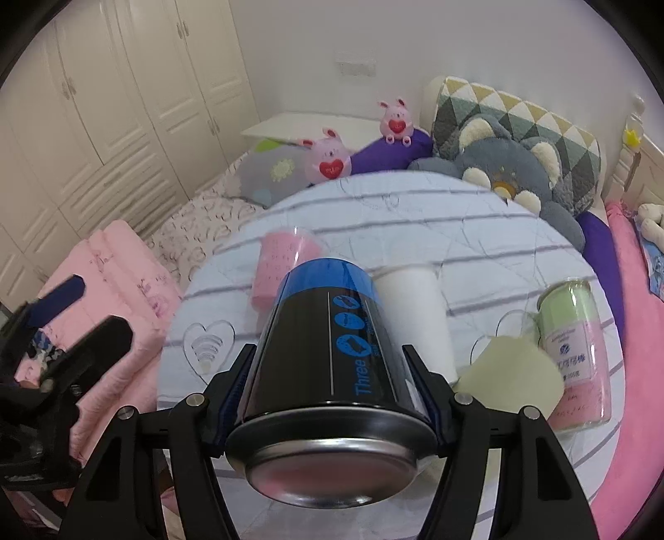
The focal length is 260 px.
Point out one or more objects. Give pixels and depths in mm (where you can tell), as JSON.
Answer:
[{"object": "round table", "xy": [415, 233], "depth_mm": 284}, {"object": "green-and-pink jar", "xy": [572, 341]}, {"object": "blue band", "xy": [328, 274]}, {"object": "pale green cup", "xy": [510, 374], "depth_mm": 118}, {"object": "white paper cup", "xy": [415, 316], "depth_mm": 161}]

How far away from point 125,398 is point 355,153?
0.924 m

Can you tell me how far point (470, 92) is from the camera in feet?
2.030

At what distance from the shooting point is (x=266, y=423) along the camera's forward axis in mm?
54

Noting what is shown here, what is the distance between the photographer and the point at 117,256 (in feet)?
2.381

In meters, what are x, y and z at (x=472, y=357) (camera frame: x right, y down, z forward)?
(0.126, 0.063, 0.192)

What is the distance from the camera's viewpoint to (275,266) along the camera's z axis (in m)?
0.211

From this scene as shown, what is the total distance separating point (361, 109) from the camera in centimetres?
113.0

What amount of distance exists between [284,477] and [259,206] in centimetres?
112.7

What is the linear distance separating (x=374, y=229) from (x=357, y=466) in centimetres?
27.1

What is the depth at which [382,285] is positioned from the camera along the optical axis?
0.173 metres

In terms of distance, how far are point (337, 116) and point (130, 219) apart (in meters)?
1.449

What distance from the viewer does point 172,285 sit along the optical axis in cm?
68.6

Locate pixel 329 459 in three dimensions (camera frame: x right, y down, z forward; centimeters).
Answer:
(0.0, 4.1, 5.0)

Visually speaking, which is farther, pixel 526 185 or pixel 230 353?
pixel 526 185

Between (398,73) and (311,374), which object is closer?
(311,374)

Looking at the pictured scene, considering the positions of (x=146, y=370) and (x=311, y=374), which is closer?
(x=311, y=374)

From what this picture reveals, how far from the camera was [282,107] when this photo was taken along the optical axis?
1.437m
